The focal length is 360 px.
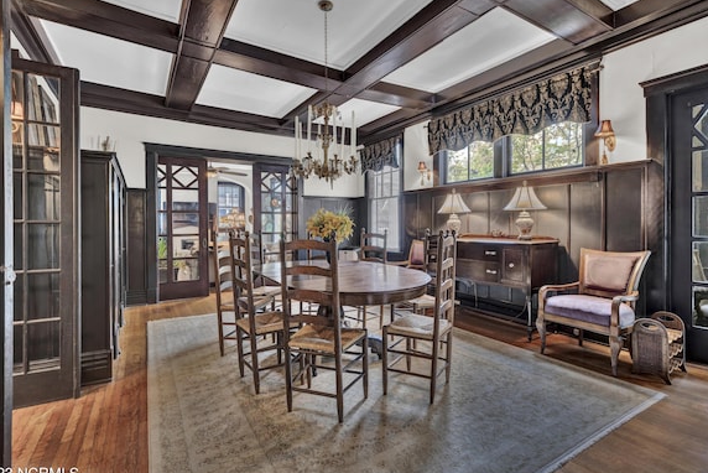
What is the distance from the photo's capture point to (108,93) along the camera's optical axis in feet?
15.9

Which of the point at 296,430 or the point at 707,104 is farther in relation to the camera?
the point at 707,104

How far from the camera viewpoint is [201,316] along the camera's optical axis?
4559 mm

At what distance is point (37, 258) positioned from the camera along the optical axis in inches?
94.6

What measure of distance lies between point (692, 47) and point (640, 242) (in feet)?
5.24

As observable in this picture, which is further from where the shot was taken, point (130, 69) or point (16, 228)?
point (130, 69)

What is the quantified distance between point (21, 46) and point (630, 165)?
5.52 m

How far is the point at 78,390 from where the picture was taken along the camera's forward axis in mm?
2470

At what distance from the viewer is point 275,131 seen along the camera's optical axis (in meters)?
6.34

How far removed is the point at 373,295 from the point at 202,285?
4448 millimetres

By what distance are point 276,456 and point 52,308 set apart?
5.99ft

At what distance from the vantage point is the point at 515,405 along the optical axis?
2268 mm

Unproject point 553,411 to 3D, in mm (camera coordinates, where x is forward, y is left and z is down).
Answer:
(2184, -1232, 1076)

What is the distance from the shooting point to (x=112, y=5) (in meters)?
2.97

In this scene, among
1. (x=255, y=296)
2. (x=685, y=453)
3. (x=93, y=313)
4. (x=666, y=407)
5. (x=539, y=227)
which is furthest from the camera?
(x=539, y=227)

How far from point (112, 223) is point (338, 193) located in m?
4.56

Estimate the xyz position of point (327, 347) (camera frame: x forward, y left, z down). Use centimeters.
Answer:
(217, 16, 66)

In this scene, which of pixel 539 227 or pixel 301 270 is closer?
pixel 301 270

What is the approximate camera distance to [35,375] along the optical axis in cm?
238

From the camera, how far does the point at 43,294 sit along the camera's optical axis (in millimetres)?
2423

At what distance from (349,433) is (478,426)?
734 millimetres

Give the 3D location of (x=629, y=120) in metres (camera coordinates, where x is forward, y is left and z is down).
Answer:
(3.20, -2.52, -1.06)

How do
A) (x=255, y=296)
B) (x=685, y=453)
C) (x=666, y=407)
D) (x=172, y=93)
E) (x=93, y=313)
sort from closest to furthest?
(x=685, y=453) < (x=666, y=407) < (x=93, y=313) < (x=255, y=296) < (x=172, y=93)
